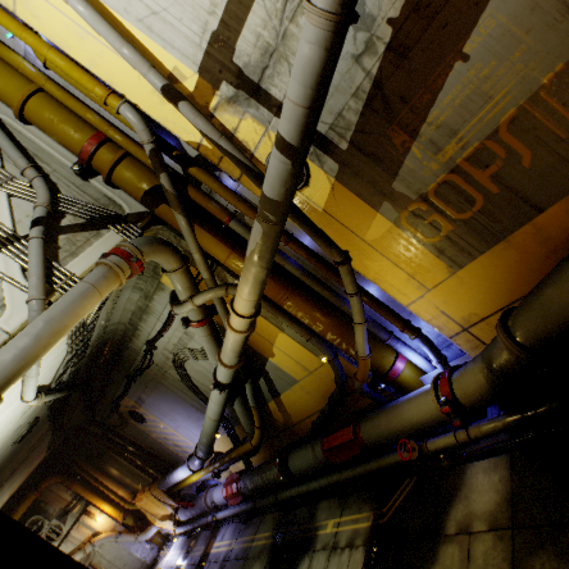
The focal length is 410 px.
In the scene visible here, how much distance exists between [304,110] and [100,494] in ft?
73.7

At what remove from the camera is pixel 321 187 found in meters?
6.94

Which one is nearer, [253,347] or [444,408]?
[444,408]

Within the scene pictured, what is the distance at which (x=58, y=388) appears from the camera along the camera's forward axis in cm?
1178

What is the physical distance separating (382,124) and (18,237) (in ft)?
21.6

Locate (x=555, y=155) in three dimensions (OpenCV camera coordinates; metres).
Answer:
(3.61, -1.73, 5.18)

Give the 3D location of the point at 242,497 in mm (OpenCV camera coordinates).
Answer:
(-1351, 6969, 14626)

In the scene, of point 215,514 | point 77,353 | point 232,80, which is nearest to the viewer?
point 232,80

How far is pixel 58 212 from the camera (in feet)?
26.7

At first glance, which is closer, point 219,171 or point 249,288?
point 249,288

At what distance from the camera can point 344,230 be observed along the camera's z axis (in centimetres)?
735

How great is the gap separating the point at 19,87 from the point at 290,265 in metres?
6.59

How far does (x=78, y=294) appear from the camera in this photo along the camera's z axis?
699cm

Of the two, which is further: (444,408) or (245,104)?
(444,408)

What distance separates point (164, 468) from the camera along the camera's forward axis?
20262mm

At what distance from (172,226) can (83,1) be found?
4.24 metres

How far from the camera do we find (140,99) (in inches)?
283

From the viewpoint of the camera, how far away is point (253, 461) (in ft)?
52.3

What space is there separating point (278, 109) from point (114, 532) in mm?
21864

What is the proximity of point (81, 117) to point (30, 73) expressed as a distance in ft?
3.81

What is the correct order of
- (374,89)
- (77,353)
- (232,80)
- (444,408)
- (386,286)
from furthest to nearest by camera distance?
1. (77,353)
2. (386,286)
3. (444,408)
4. (232,80)
5. (374,89)

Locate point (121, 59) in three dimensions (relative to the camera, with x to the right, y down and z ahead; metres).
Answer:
(-2.83, -3.93, 6.80)

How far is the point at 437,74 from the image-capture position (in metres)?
5.07
